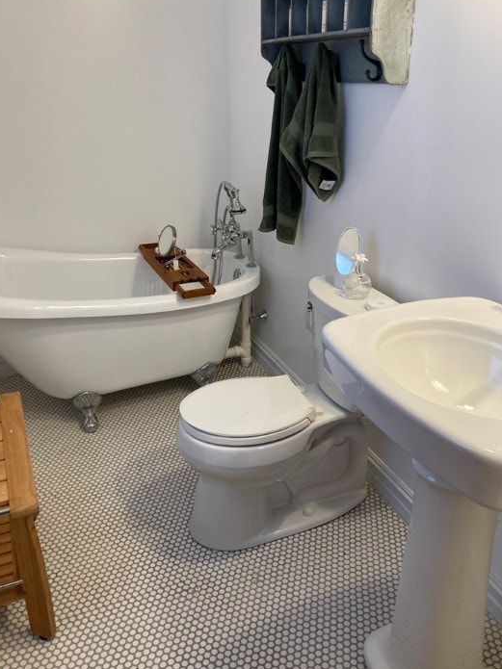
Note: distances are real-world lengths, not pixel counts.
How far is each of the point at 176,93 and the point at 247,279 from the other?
3.19 ft

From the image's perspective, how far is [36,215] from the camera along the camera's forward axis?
247 cm

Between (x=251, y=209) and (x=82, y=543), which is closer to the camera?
(x=82, y=543)

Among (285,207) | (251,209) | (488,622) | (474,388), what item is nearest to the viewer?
(474,388)

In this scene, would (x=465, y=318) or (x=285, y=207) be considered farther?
(x=285, y=207)

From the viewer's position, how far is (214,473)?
5.19 ft

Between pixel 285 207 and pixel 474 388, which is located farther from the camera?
pixel 285 207

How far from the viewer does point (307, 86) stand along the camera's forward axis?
1735 millimetres

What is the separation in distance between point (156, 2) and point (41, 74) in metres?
0.59

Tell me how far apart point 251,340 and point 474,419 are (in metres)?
2.08

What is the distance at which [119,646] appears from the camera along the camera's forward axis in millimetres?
1442

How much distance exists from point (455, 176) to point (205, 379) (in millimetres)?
1446

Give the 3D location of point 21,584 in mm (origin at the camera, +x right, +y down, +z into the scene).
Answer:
(-581, 635, 1387)

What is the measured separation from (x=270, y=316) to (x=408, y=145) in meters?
1.24

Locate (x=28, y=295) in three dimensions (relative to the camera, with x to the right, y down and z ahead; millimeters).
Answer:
(-993, -176, 2423)

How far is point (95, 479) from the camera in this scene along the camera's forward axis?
2.02m

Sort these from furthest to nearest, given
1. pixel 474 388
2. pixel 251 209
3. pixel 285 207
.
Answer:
pixel 251 209, pixel 285 207, pixel 474 388

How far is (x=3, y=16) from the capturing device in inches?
85.3

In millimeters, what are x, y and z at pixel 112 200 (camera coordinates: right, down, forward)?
(-658, -635, 2576)

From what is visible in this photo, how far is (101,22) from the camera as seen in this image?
2.30 meters

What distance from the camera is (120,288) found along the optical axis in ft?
8.53

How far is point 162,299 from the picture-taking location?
6.88 ft

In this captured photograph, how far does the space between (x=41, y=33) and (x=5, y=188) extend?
659 mm
